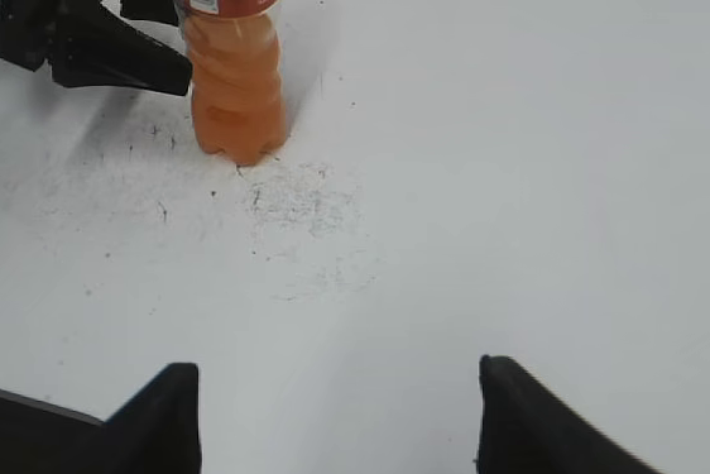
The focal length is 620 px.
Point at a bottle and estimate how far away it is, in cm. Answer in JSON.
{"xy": [234, 90], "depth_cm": 35.0}
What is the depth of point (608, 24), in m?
0.530
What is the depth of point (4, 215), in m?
0.389
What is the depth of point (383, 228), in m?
0.406
